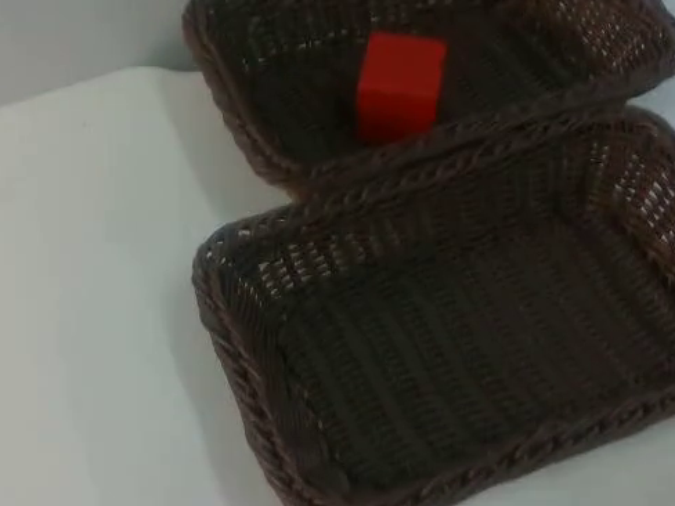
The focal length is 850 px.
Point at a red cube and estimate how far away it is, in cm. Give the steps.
Pixel: (400, 82)
Opposite edges: (358, 84), (438, 97)
Span in pixels = √((438 − 358)² + (97 − 84)²) = 81 px
Actual span ≈ 5.0 cm
Distance = focal length × actual span ÷ span in pixels = 850 × 5.0 ÷ 81 = 52.5 cm
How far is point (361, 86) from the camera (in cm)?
52.0
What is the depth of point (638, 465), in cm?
45.6
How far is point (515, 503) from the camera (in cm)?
44.6
